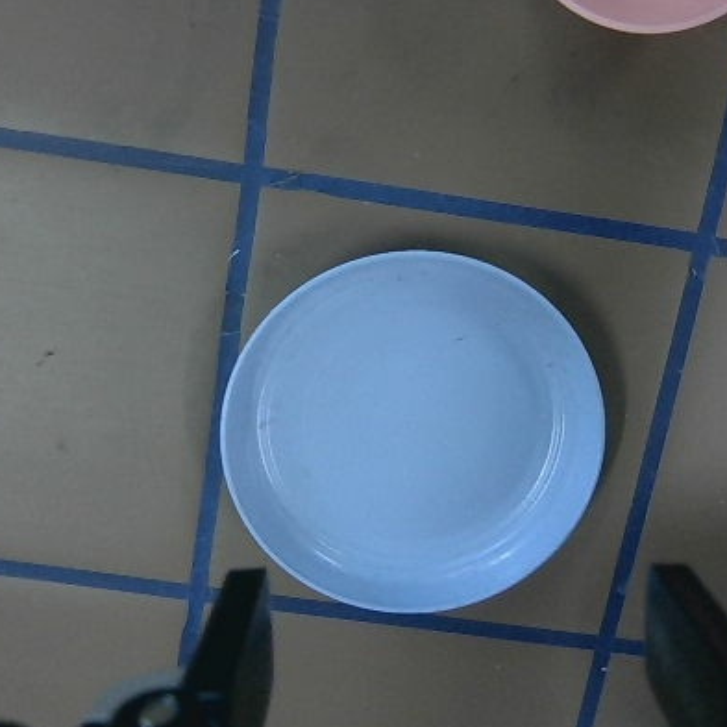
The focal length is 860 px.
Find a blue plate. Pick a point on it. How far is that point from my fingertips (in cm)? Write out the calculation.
Where the fingertips would meet: at (455, 605), depth: about 16.0 cm
Blue plate: at (411, 426), depth: about 46.3 cm
Forward = object depth - fingertip depth = 46.3 - 16.0 = 30.3 cm
Right of the fingertips: about -0.1 cm
Down from the fingertips: about 1.2 cm
Total distance = sqrt(forward^2 + right^2 + down^2) = sqrt(30.3^2 + (-0.1)^2 + 1.2^2) = 30.3 cm
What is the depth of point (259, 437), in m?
0.456
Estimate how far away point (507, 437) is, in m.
0.465
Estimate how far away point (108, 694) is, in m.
0.497
